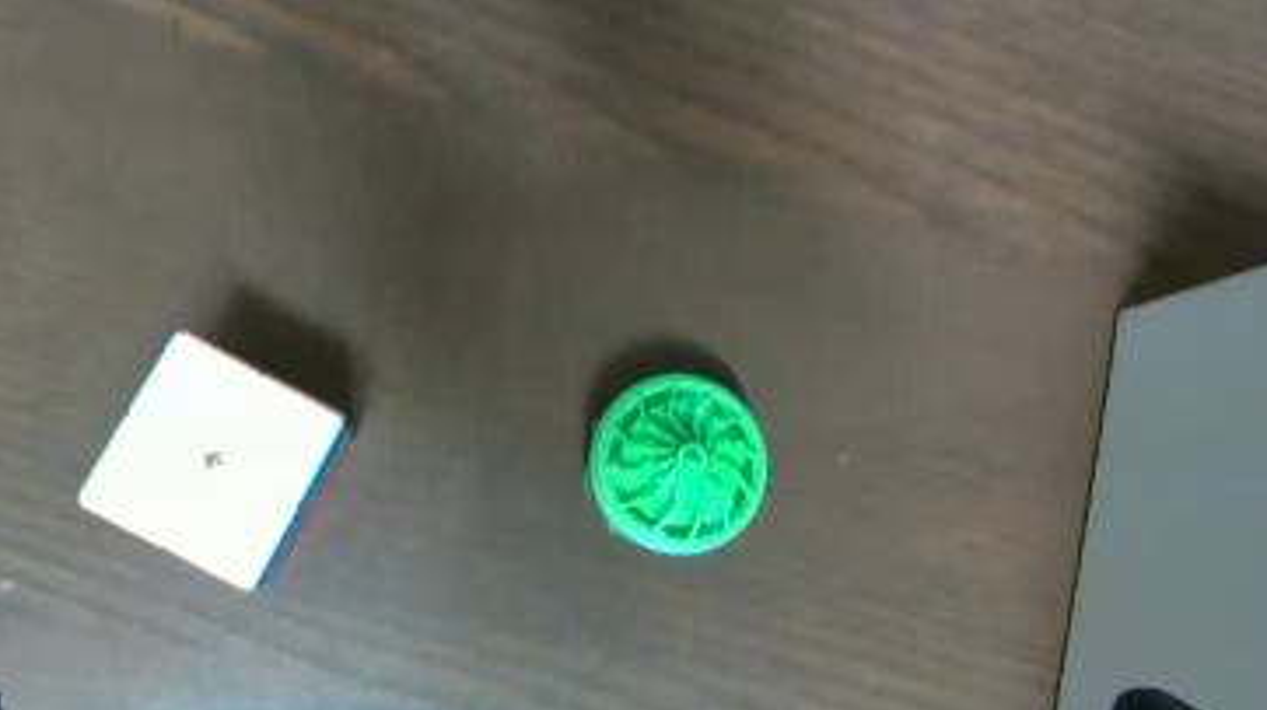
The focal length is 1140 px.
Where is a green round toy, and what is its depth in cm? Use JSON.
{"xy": [677, 452], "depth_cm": 32.7}
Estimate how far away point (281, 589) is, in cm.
33.4
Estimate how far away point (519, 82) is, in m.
0.369
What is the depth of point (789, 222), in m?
0.372
